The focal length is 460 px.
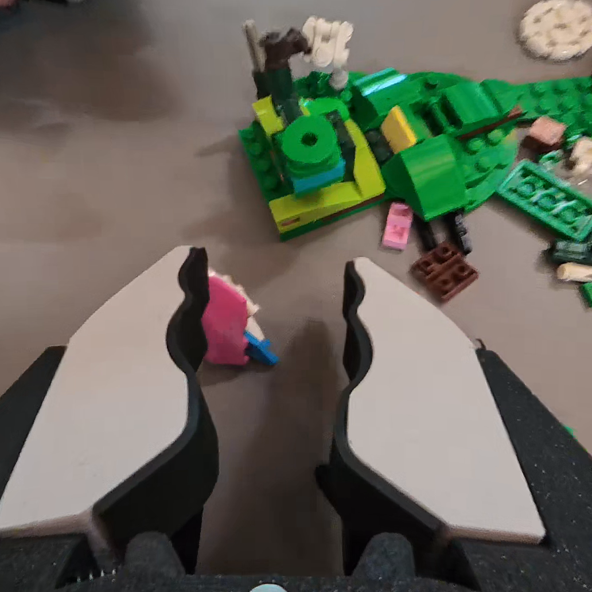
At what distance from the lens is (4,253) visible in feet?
0.582

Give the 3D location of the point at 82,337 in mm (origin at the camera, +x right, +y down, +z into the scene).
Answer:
(-44, 8, 91)

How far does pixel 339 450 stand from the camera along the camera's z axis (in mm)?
73

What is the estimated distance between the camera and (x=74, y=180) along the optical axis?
7.33 inches

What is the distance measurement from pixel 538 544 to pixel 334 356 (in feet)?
0.319

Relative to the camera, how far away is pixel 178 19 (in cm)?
21.0

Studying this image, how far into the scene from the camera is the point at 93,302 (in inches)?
6.63

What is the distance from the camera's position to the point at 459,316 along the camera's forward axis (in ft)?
0.520

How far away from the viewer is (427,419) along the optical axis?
0.078 metres

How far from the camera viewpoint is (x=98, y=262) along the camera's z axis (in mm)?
174

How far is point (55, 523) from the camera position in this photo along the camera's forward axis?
0.197 feet

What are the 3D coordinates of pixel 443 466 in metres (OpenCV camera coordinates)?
(0.022, 0.026, 0.071)

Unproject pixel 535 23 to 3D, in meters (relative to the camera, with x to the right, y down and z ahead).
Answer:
(0.096, -0.110, 0.192)
